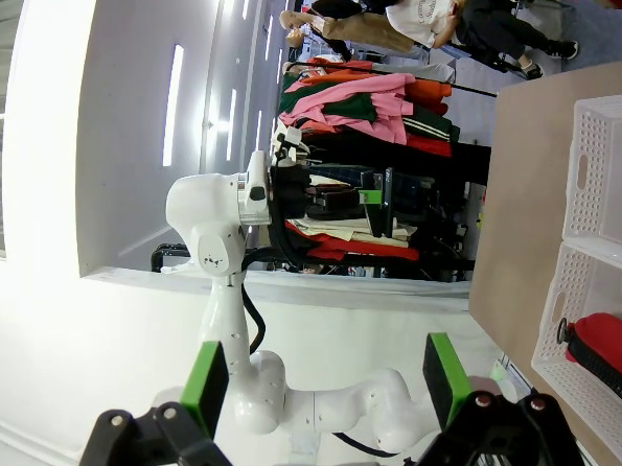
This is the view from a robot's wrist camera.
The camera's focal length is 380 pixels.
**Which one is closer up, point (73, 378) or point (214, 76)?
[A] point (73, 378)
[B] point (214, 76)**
A

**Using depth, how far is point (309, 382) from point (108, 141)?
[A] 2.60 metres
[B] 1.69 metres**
B

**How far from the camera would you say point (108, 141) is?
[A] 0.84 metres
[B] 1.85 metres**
B

